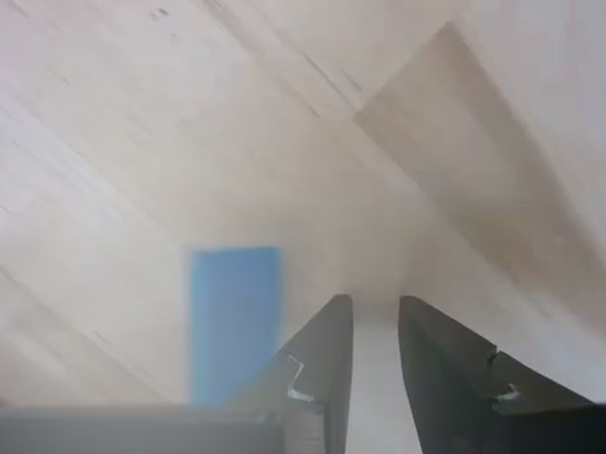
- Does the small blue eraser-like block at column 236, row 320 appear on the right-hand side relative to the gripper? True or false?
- False.
